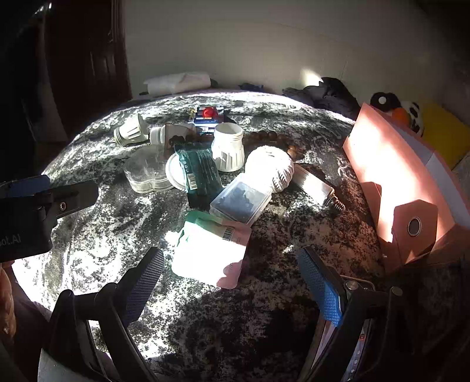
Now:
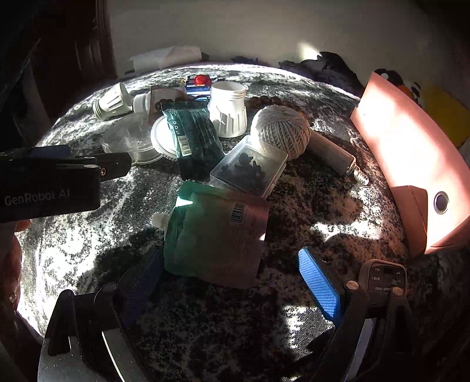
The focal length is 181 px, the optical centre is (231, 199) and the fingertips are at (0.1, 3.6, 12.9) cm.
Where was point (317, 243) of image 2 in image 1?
[290, 260]
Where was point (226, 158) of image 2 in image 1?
[223, 192]
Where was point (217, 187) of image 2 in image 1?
[215, 215]
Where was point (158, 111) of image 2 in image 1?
[171, 147]
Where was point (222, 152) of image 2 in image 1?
[221, 186]
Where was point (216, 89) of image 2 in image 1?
[218, 132]
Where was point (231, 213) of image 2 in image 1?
[223, 234]
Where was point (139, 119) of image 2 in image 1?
[155, 151]
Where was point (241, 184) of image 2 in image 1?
[232, 214]
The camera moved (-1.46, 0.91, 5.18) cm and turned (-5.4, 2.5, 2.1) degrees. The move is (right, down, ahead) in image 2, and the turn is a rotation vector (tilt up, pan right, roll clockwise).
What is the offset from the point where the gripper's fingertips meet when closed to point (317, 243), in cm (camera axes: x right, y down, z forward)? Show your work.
In image 1: (290, 260)
Lens distortion: too large to triangulate
Depth by eye ≈ 13.6 cm
Right of the camera ≈ 7.3 cm
Down from the camera ≈ 3.8 cm
From the fingertips = (right, down, depth) - fingertips = (7.3, 3.8, 13.6) - (0.1, 3.6, 12.9) = (7.2, 0.2, 0.7) cm
Between the fingers? no
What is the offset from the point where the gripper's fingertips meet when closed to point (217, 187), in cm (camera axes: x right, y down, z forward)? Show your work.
In image 1: (215, 215)
Lens distortion: too large to triangulate
Depth by eye ≈ 13.5 cm
Right of the camera = (x - centre x) * depth / focal length = (217 - 231) * 13.5 / 181 = -1.0 cm
Down from the camera = (y - centre y) * depth / focal length = (187 - 199) * 13.5 / 181 = -0.9 cm
From the fingertips = (right, down, depth) - fingertips = (-1.0, -0.9, 13.5) - (0.1, 3.6, 12.9) = (-1.1, -4.5, 0.6) cm
Between the fingers? no
